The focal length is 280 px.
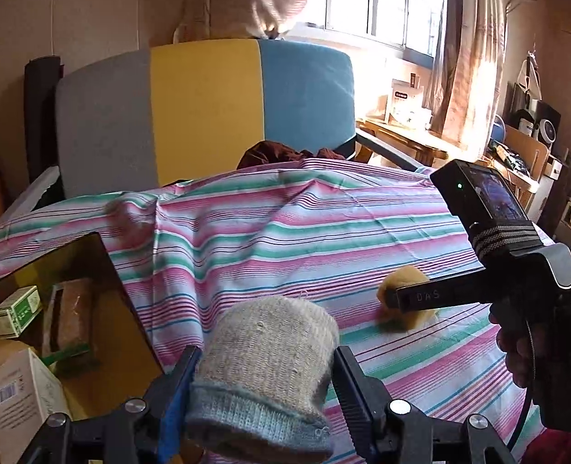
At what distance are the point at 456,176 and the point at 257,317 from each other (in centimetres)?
16.2

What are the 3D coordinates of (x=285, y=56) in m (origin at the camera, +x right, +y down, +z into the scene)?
(0.013, -0.646, 0.885)

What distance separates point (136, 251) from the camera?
321 mm

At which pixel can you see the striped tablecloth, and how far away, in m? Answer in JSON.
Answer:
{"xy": [313, 240], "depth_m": 0.373}

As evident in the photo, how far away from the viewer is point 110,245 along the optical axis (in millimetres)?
333

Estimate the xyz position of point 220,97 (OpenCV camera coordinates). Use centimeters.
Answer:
(-20.7, -46.4, 85.7)

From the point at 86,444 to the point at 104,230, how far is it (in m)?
0.389

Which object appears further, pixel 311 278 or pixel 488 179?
pixel 311 278

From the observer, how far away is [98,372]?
0.594ft

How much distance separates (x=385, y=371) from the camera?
21.0 centimetres

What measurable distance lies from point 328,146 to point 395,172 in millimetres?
437

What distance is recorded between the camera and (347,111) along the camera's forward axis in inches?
39.91

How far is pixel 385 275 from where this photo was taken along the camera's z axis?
326 mm

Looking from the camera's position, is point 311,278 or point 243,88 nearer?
point 311,278

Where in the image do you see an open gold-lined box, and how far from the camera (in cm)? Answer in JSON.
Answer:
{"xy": [117, 319], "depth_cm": 23.2}

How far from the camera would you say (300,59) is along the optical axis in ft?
2.962

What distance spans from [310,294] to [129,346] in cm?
18.6

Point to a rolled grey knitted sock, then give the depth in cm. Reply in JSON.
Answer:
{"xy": [268, 363], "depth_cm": 8.8}

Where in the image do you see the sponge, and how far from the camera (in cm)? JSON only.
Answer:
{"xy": [403, 277], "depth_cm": 27.8}

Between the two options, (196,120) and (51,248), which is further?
(196,120)

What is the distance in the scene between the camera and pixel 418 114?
3.795 feet
